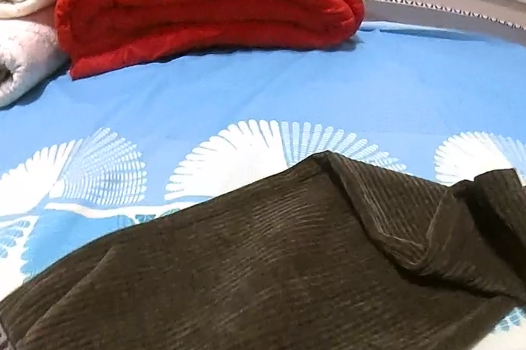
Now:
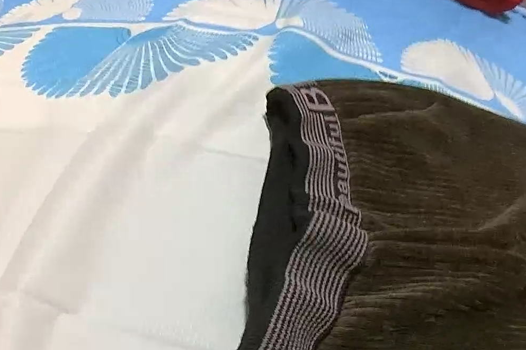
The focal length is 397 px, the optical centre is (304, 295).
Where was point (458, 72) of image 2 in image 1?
[245, 163]
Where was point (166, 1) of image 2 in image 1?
out of view
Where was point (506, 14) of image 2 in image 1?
[355, 38]
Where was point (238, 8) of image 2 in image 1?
[30, 177]
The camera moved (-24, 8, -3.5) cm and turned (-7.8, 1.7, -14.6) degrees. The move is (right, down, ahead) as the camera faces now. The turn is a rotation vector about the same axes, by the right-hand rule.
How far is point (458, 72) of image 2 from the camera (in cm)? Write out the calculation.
Match in image 1: (245, 163)
Lens distortion: too large to triangulate
Estimated depth: about 44.2 cm
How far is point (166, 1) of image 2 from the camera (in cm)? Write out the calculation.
Match in image 1: out of view, so can't triangulate
Estimated depth: about 40.6 cm
